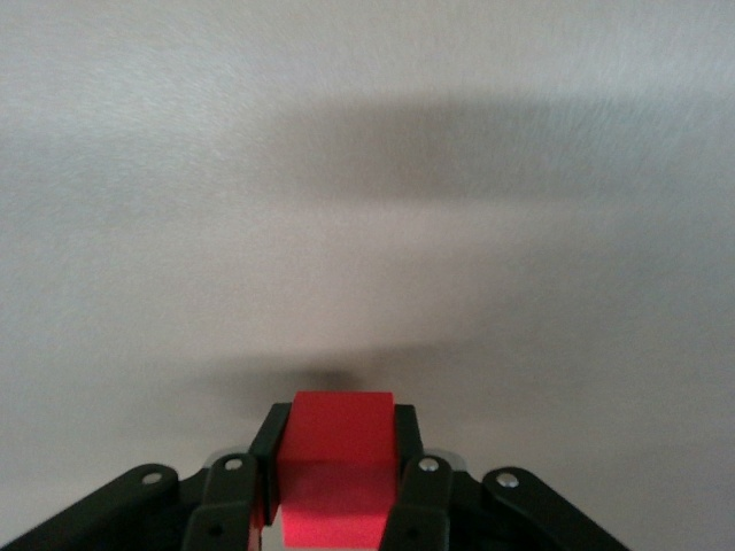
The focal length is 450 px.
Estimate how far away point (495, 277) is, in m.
0.154
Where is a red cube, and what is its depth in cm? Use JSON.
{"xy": [338, 458], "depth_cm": 12.6}
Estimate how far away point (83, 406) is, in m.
0.168
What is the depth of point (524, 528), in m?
0.096
